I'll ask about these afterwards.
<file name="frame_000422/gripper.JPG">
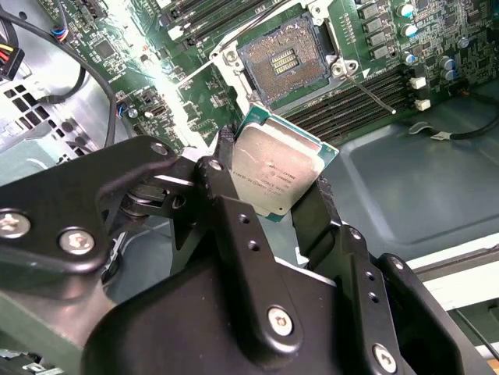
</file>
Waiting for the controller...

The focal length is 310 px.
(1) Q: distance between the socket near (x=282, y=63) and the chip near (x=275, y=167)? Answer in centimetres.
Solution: 13.1cm
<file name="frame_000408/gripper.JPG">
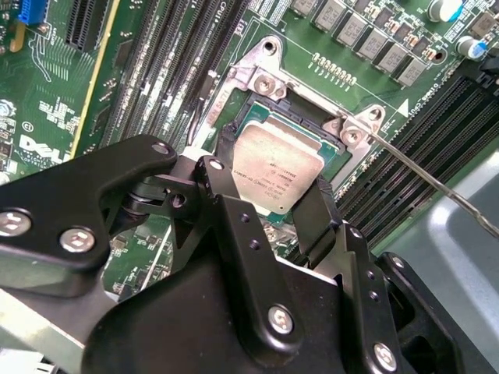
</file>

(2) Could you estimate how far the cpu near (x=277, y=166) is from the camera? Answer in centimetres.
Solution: 14.5cm
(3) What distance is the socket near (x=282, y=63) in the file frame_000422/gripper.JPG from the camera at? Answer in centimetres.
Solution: 24.3cm
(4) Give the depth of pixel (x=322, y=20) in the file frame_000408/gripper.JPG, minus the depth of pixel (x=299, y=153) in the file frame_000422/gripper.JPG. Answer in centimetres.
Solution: -2.9cm
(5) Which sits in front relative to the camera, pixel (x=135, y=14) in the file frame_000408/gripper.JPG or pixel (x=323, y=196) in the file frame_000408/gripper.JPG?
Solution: pixel (x=135, y=14) in the file frame_000408/gripper.JPG
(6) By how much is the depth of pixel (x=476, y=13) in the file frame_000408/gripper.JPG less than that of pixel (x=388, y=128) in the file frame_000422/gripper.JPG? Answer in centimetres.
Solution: 15.8cm
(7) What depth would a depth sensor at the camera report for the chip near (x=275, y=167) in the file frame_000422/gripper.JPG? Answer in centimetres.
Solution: 14.7cm
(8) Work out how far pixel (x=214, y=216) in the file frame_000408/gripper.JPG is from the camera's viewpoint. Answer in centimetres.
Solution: 9.1cm
